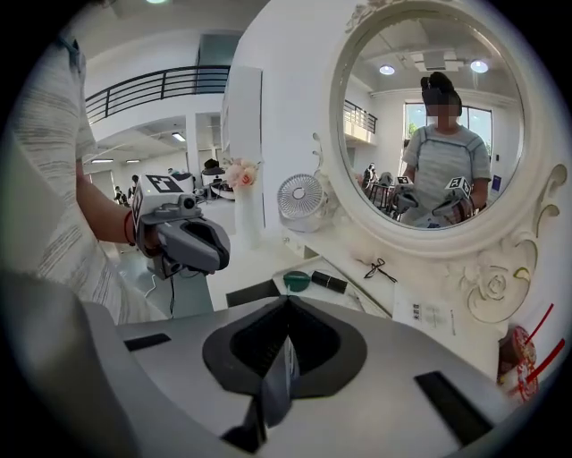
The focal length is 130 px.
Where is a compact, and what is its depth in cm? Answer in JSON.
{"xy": [296, 281], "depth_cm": 26.5}
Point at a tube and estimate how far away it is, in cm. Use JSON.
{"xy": [328, 283], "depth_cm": 25.4}
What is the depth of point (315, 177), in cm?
40.0
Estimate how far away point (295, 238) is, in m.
0.455
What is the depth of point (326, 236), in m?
0.418
